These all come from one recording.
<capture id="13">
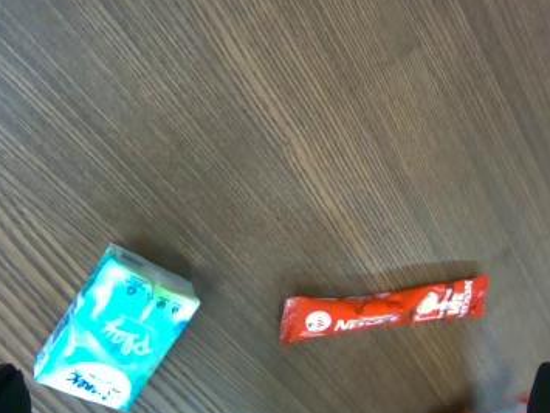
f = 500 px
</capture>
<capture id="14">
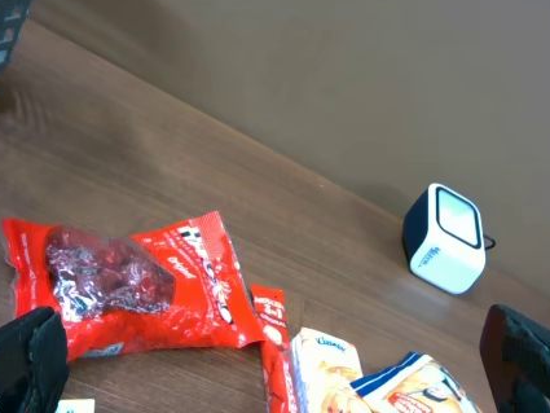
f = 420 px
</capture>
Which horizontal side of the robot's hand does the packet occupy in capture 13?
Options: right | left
left

